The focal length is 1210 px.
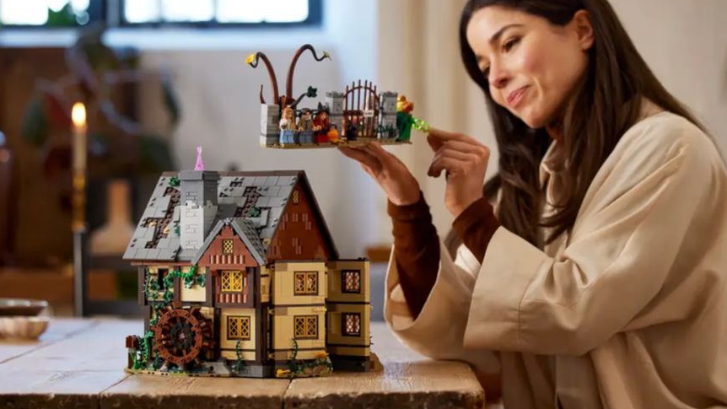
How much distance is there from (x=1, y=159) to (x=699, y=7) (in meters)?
3.22

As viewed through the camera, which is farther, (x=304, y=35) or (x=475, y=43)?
(x=304, y=35)

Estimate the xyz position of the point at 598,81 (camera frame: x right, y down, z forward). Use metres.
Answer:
(0.47, -0.25, 2.42)

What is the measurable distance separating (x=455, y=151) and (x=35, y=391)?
859mm

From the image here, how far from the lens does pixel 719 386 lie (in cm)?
217

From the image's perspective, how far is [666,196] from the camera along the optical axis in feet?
7.04

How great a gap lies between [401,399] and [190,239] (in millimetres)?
447

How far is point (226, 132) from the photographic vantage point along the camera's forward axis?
245 inches

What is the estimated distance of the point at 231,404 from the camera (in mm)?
1700

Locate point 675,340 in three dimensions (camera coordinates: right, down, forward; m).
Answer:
(0.57, 0.25, 2.21)

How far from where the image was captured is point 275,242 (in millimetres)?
1887

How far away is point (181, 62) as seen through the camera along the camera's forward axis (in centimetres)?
621

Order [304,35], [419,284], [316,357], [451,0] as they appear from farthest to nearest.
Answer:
[304,35] > [451,0] > [419,284] > [316,357]

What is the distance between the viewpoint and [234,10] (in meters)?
6.54

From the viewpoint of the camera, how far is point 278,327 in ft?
6.15

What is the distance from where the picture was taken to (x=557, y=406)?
7.50ft

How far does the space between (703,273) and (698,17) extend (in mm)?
3298

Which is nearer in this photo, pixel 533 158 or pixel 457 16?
pixel 533 158

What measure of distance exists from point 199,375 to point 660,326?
878 mm

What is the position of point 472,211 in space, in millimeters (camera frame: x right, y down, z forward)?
(200, 12, 2211)

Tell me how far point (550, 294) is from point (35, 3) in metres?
4.99

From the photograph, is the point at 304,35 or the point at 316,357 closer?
the point at 316,357

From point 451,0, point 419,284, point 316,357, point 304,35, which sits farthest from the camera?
point 304,35
